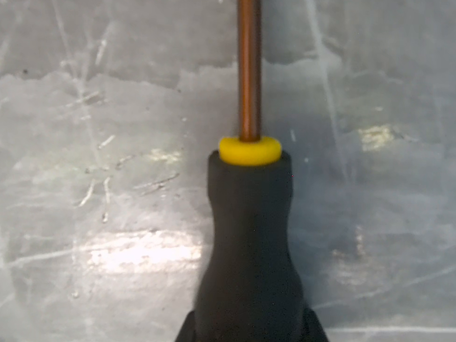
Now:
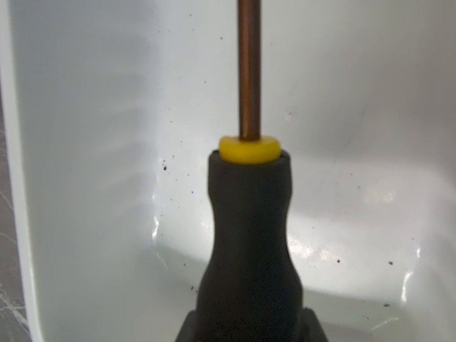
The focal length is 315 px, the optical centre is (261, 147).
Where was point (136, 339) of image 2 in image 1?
out of view
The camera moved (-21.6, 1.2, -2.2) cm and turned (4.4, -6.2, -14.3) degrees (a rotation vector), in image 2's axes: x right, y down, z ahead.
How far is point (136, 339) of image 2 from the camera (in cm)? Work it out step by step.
Same point in image 1: out of view, so can't triangulate
Estimated depth ≈ 14.6 cm
